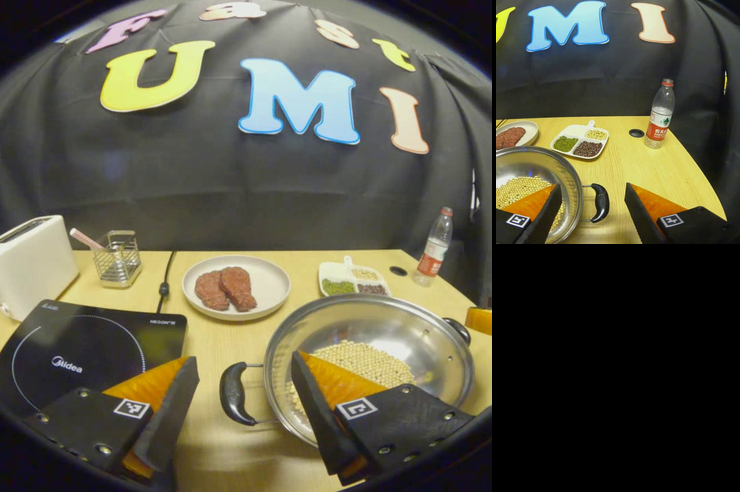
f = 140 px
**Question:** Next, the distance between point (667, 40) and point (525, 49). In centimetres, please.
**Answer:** Approximately 64.1 cm.

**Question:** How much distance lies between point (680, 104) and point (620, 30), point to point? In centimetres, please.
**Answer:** Approximately 48.3 cm.

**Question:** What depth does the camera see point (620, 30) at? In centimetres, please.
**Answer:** Approximately 45.4 cm.

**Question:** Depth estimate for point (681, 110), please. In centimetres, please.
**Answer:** Approximately 65.2 cm.

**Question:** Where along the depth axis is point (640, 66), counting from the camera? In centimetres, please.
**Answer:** Approximately 54.4 cm.

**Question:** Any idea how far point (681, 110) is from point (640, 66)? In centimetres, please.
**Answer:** Approximately 32.4 cm.

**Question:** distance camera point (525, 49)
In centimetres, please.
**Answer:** Approximately 40.9 cm.

